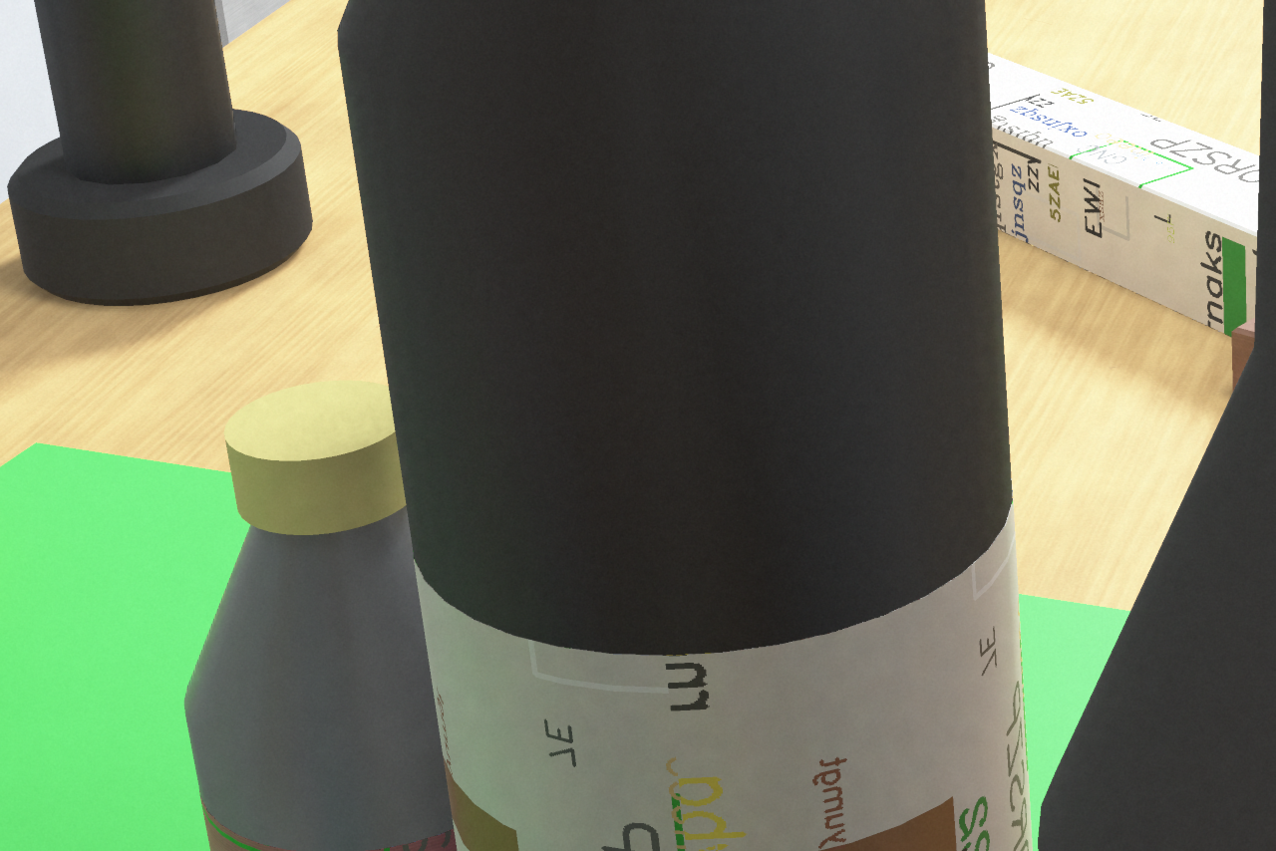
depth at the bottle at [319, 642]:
48 cm
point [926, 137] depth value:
39 cm
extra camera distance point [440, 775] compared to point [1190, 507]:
20 cm
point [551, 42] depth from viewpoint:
38 cm
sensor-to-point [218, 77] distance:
97 cm
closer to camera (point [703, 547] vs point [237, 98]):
point [703, 547]
